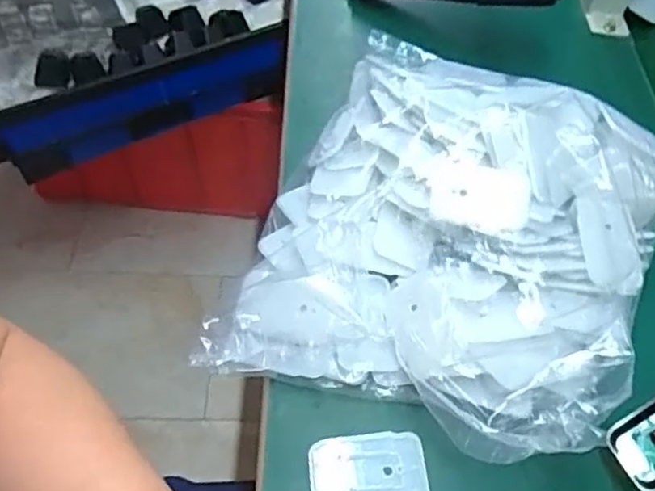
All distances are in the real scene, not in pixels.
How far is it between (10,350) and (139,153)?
970 millimetres

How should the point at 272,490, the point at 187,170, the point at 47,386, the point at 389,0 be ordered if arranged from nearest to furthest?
the point at 47,386 → the point at 272,490 → the point at 389,0 → the point at 187,170

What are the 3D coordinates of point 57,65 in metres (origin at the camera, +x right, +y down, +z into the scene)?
(-0.375, -0.251, 0.913)

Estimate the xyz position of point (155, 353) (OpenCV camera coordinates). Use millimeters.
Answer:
(-321, 202, 1219)

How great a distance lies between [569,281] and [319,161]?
20.5cm

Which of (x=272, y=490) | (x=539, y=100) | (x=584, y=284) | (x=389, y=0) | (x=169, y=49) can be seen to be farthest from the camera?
(x=169, y=49)

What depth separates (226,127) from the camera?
1.168m

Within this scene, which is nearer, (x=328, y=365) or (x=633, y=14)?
(x=328, y=365)

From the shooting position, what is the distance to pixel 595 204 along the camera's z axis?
17.65 inches

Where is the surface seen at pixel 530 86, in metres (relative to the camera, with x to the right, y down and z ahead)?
(0.164, -0.129, 0.508)

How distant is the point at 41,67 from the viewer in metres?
0.910

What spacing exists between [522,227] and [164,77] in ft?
2.052

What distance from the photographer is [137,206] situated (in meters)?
1.383

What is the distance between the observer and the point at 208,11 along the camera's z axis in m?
1.050

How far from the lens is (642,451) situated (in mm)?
385

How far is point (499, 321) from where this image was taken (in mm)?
409

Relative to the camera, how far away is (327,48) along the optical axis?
594 mm

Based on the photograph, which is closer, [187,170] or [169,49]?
[169,49]

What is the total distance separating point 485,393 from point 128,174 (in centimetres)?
107.3

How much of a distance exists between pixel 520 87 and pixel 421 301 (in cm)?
21.1

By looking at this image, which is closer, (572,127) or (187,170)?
(572,127)

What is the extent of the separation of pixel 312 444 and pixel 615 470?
7.46 inches

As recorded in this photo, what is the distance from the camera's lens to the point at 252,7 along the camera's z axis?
1034 millimetres
